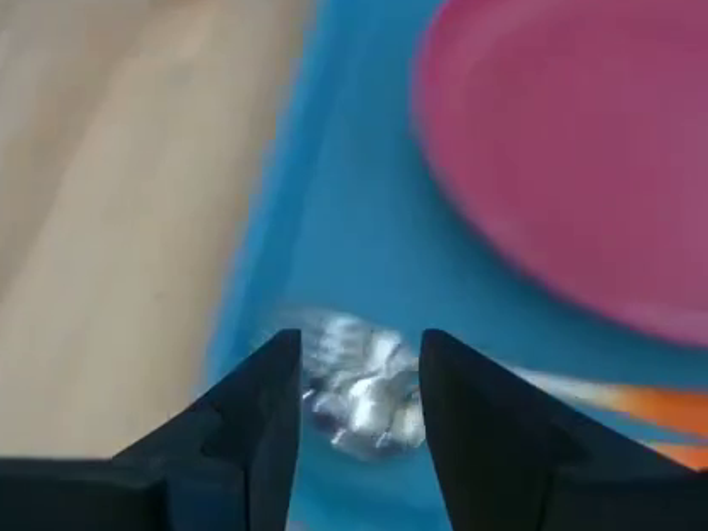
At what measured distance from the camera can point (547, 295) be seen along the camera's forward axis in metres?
0.260

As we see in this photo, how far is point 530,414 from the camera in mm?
72

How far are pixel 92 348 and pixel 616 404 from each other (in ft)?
0.776

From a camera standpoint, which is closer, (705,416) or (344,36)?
(705,416)

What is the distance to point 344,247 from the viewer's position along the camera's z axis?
275mm

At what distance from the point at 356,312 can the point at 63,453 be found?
14.7 cm

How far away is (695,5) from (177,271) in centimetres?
31.6

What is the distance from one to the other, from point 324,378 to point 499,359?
0.253 ft

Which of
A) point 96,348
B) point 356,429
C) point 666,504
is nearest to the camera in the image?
point 666,504

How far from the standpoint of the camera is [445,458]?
0.301ft

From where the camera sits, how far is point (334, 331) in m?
0.251

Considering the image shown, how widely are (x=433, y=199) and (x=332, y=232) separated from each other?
5.4cm

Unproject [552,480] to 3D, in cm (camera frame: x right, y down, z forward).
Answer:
(2.1, 2.3, 6.0)

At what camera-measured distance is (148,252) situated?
280 mm

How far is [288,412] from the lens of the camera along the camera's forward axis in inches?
3.33

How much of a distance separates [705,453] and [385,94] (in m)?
0.229

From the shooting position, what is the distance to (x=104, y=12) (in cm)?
36.9

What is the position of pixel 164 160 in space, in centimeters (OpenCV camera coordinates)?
(-10.9, -6.0, 30.6)

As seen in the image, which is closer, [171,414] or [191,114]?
[171,414]

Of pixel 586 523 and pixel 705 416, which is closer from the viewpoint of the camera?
pixel 586 523

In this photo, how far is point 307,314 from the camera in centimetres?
25.7

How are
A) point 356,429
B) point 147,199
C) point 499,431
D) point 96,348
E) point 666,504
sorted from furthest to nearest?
1. point 147,199
2. point 96,348
3. point 356,429
4. point 499,431
5. point 666,504

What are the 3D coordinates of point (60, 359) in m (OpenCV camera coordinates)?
(-0.143, 0.046, 0.256)
